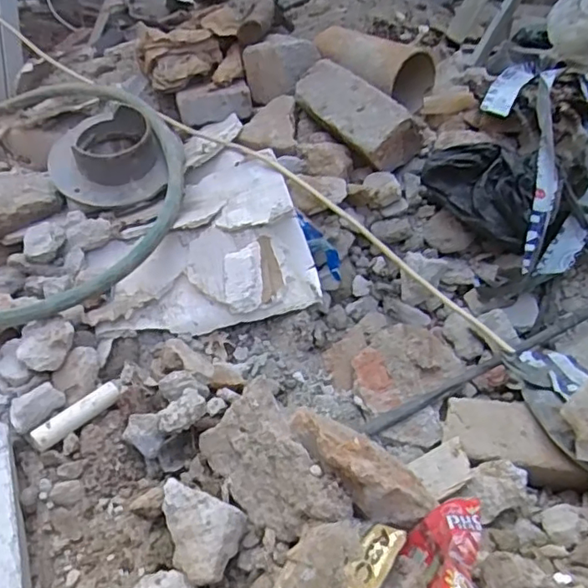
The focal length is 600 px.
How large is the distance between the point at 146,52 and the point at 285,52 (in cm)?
22.3

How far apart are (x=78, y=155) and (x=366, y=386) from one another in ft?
1.508

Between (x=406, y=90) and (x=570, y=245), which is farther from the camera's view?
(x=406, y=90)

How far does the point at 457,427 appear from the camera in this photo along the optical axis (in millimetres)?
580

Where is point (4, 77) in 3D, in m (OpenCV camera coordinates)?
(-0.547, -0.409, 1.127)

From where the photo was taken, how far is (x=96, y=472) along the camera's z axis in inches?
22.84

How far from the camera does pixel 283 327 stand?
0.693m

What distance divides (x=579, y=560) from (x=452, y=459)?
12.5 cm

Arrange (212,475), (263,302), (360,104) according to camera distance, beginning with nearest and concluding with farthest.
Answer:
(212,475) → (263,302) → (360,104)

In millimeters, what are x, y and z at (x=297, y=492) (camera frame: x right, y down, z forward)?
(3, 166, 501)

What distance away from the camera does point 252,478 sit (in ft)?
1.780

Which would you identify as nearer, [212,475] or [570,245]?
[212,475]

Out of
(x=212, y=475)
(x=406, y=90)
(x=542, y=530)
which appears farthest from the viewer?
(x=406, y=90)

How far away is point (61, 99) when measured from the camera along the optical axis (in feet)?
3.069

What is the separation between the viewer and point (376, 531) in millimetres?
446

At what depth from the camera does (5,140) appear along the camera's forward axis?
1013mm

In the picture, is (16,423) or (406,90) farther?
(406,90)

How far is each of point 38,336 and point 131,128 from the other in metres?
0.332

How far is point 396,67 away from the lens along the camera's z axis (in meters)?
0.842

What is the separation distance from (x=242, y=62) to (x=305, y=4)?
1.105ft

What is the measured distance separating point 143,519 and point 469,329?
406mm

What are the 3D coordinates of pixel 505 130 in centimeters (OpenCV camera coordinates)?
(27.4, -21.1, 77.6)

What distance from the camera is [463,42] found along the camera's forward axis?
3.635 ft
